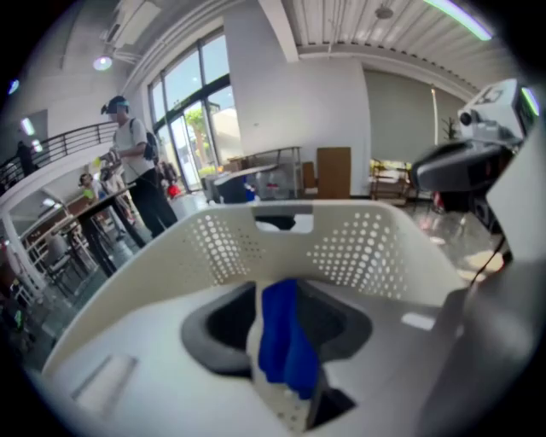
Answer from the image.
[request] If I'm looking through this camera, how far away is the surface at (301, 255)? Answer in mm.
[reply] 168 mm.
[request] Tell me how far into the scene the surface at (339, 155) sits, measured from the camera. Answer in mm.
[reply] 1957 mm.
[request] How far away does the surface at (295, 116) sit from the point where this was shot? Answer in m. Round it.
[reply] 1.85 m.
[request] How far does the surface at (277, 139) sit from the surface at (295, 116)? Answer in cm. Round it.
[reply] 52 cm.
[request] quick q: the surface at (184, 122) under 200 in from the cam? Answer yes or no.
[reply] Yes.
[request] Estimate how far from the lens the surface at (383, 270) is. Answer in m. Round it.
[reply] 0.11 m.
